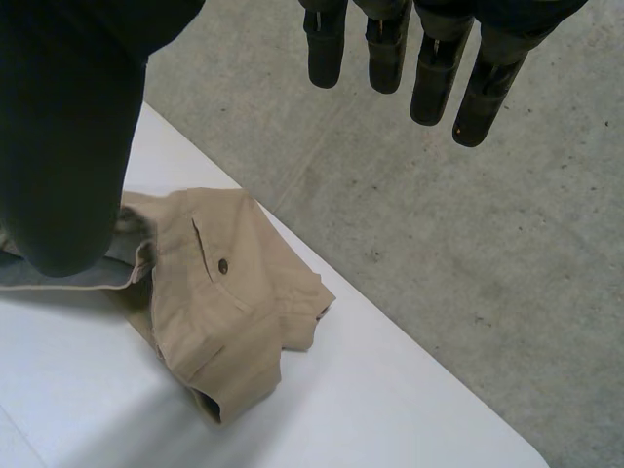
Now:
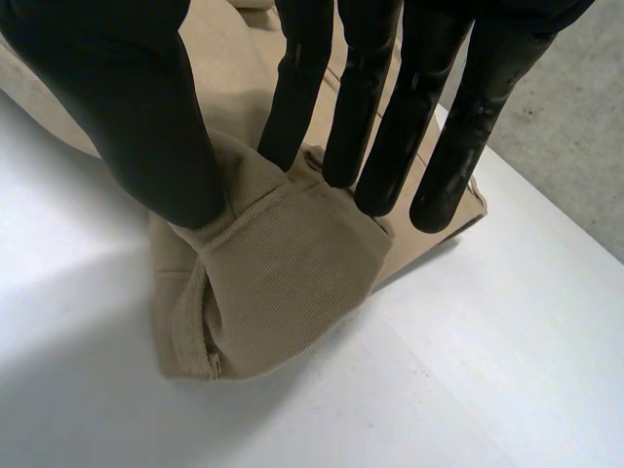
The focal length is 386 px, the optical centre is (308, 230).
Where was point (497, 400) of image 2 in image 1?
out of view
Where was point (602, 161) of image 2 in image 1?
[435, 296]
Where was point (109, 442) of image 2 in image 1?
out of view
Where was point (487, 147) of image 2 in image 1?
[346, 282]
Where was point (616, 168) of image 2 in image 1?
[446, 302]
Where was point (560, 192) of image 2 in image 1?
[408, 321]
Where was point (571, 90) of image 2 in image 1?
[404, 237]
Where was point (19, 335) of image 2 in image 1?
out of view
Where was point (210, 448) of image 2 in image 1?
out of view
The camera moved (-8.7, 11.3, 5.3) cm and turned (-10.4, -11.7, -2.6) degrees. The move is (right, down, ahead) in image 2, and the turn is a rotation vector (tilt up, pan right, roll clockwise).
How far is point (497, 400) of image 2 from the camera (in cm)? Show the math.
Match in image 1: out of view, so can't triangulate
Estimated depth ≈ 20.7 cm
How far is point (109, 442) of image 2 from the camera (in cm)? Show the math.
Match in image 1: out of view, so can't triangulate
Estimated depth ≈ 11.6 cm
